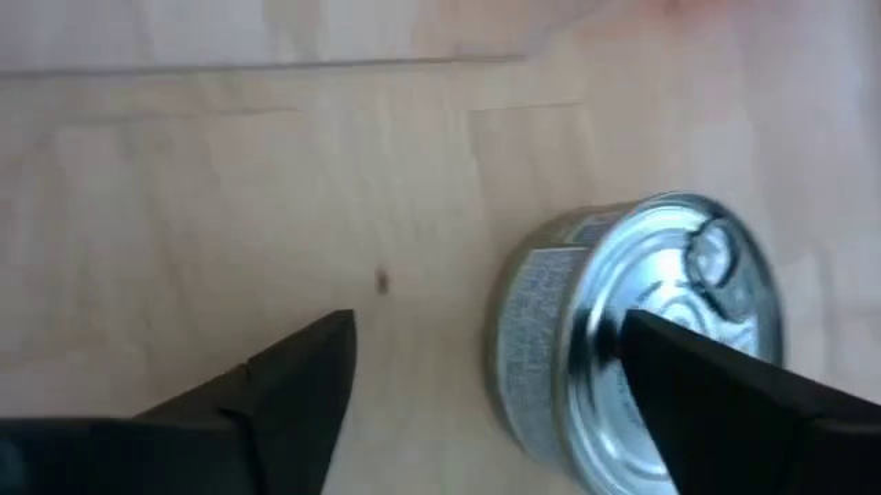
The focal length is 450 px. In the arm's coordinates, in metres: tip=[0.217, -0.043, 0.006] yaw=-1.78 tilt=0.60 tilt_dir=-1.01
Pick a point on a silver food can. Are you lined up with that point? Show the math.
Silver food can: pixel (596, 389)
Where the gripper would land, going straight down: (459, 321)
Offset right in the image ~ 0.017 m
Offset up in the image ~ -0.013 m
Image right, in the arm's axes = (cos(yaw), sin(yaw)) = (cos(-1.78), sin(-1.78)) = (-0.208, -0.978)
Image up, in the arm's axes = (-sin(yaw), cos(yaw)) = (0.978, -0.208)
Move = offset right * image right + offset up * image up = 0.017 * (-0.208, -0.978) + (-0.013) * (0.978, -0.208) = (-0.016, -0.014) m
New position = tip + move = (0.217, -0.043) + (-0.016, -0.014) = (0.201, -0.057) m
Length of the move = sqrt((-0.016)**2 + (-0.014)**2) = 0.021 m
Lined up (within 0.02 m)? 0.021 >= 0.02, so no
